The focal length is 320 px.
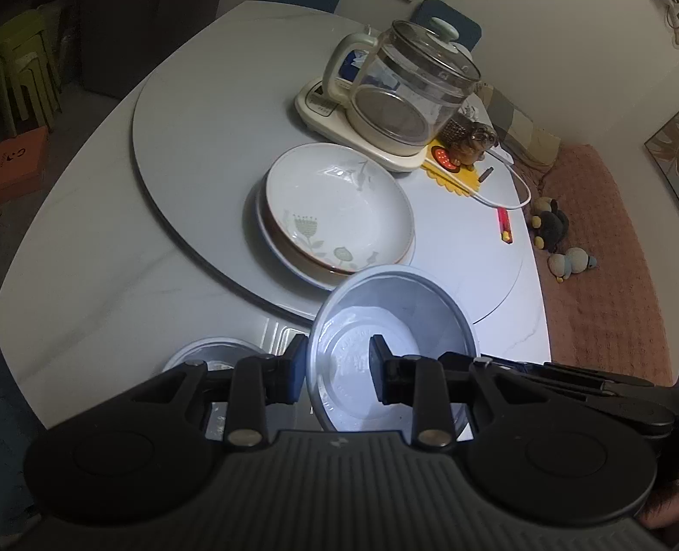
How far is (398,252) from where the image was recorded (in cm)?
37.2

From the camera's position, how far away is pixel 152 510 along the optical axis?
36 mm

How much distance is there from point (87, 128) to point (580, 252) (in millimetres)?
2554

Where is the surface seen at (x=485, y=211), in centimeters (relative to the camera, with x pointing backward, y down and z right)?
(-57.8, -12.4, 28.3)

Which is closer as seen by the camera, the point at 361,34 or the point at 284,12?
the point at 361,34

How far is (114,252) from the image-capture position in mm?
310

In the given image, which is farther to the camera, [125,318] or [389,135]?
[389,135]

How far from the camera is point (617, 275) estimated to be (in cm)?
113.6

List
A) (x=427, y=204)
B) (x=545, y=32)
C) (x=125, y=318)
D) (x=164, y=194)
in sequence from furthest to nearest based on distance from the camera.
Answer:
1. (x=545, y=32)
2. (x=427, y=204)
3. (x=164, y=194)
4. (x=125, y=318)

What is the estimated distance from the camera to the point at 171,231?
13.76 inches

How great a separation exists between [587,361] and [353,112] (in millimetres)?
1437

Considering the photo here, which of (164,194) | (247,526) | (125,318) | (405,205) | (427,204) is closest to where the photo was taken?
(247,526)

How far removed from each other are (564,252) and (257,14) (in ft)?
5.59

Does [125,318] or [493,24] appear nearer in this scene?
[125,318]

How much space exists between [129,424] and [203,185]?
364 millimetres

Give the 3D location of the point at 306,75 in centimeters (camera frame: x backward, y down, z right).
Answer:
(-56.3, -40.3, -6.7)

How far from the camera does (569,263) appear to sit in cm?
128.9

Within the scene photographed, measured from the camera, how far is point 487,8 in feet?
3.63

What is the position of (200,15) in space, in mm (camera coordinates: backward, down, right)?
(-1129, -1319, -713)

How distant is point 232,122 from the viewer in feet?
1.42

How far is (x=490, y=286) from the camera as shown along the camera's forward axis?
19.34 inches

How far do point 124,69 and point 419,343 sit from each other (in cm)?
176.3

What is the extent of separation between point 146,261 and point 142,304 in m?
0.05
